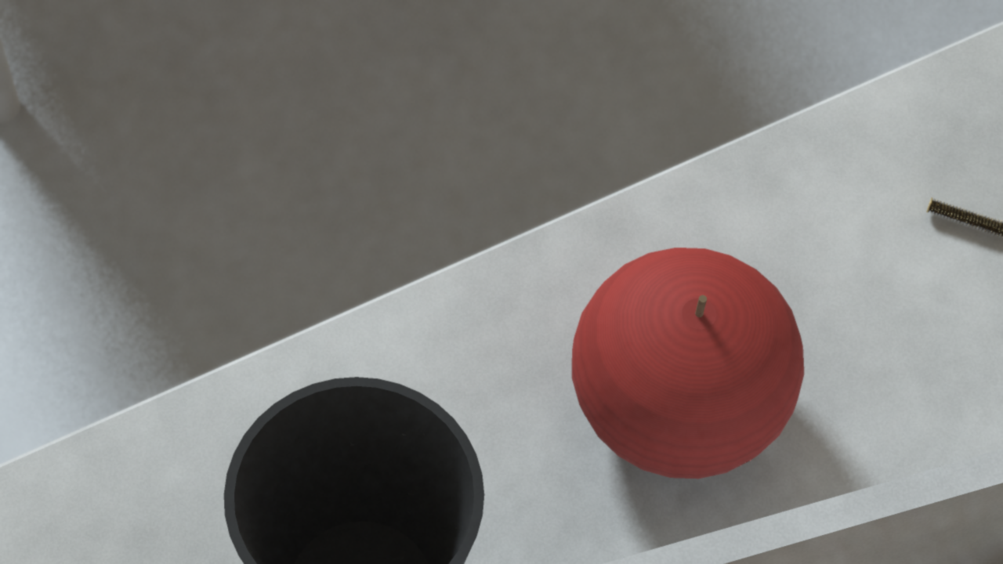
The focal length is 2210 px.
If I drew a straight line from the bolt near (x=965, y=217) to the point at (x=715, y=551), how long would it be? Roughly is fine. Roughly 23 cm.
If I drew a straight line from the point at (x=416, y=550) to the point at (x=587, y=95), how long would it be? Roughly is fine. Roughly 95 cm.
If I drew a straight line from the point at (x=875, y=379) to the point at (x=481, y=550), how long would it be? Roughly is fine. Roughly 15 cm.
